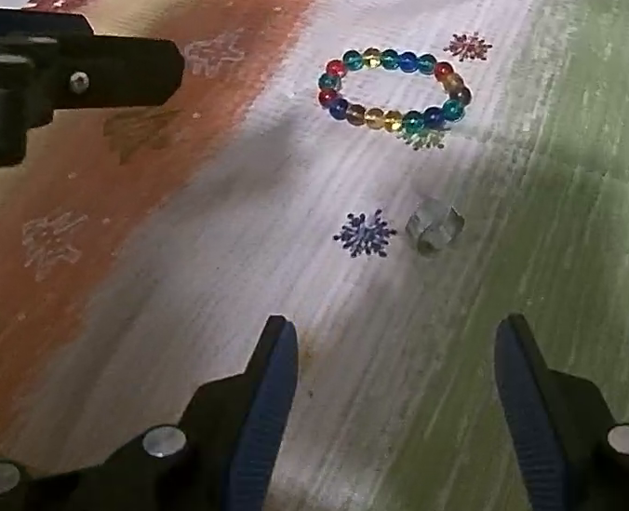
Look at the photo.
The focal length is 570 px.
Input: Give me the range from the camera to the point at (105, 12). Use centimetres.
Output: Approximately 35 cm.
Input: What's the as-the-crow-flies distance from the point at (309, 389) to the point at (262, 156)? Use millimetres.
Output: 108 mm
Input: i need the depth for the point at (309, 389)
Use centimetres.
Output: Roughly 20 cm.
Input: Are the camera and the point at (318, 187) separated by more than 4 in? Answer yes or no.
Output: yes
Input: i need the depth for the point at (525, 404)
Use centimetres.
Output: The point at (525, 404) sits about 9 cm away.
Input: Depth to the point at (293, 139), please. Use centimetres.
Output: Somewhere near 25 cm.
